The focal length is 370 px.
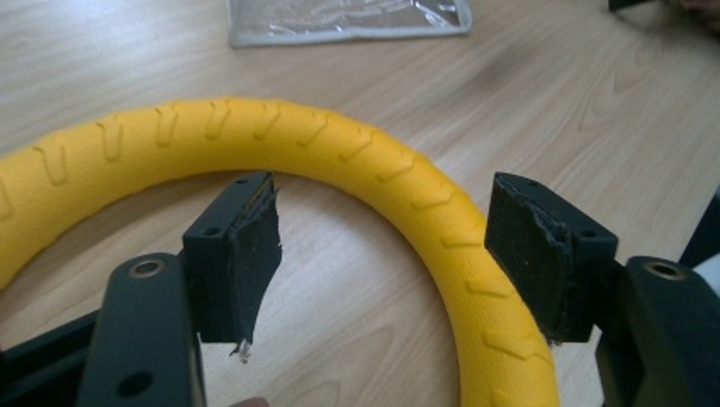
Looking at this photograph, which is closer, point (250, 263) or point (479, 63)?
point (250, 263)

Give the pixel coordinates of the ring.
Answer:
(357, 160)

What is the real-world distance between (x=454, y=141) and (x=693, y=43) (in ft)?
1.098

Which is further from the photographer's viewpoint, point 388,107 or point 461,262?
point 388,107

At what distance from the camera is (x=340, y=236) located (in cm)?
21.2

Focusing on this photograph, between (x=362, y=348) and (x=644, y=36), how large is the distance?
42.7cm

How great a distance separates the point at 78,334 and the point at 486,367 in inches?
5.75

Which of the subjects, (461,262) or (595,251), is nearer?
(595,251)

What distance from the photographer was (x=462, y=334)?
0.170m

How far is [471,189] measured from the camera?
0.804 ft

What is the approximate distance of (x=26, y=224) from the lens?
0.549 ft

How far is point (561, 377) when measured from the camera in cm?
19.2

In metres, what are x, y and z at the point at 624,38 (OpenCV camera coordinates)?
(0.267, -0.168, 0.370)

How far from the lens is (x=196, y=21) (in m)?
0.285

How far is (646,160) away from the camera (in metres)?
0.287

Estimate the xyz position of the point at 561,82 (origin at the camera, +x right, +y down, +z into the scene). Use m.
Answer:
(0.175, -0.106, 0.318)

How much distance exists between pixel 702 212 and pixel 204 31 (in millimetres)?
394

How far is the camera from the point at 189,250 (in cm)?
7.4
